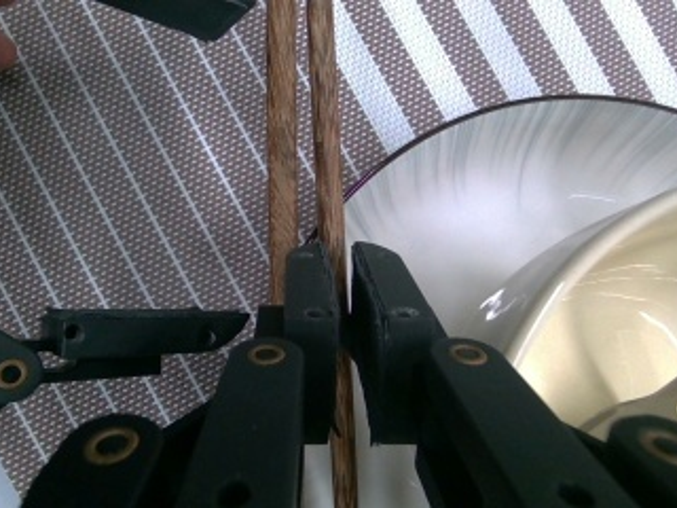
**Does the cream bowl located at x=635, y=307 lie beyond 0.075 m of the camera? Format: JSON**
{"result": true}

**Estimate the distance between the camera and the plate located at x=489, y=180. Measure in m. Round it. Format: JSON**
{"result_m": 0.14}

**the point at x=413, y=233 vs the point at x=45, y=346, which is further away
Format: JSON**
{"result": "point at x=413, y=233"}

